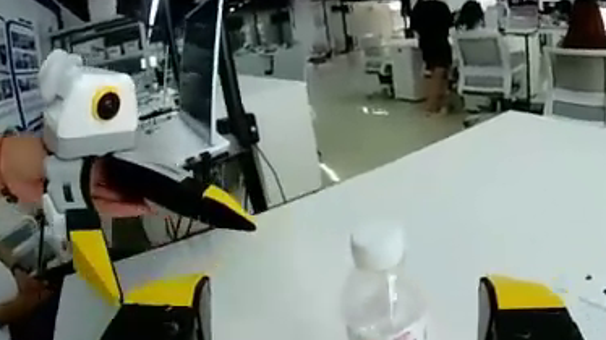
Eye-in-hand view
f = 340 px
width of the white cap at (378, 242)?
1) 11.8 cm
2) 3.1 cm
3) 23.0 cm
4) 6.1 cm

2

